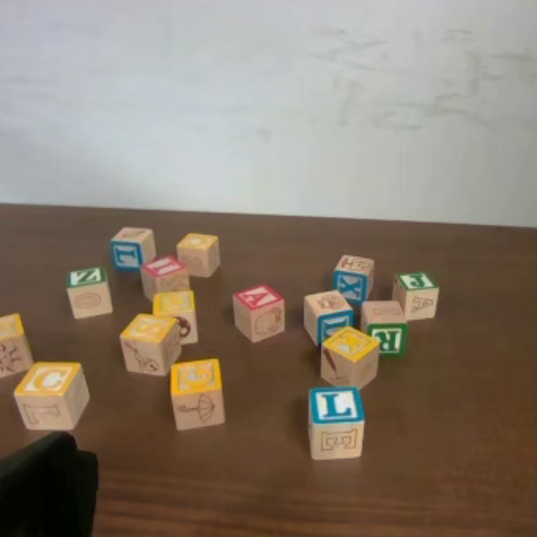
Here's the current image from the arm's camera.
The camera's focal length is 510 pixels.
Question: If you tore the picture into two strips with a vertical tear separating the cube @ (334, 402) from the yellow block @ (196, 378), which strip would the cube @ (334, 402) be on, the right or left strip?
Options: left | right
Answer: right

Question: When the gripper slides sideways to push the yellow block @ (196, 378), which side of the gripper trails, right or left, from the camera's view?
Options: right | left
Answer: right

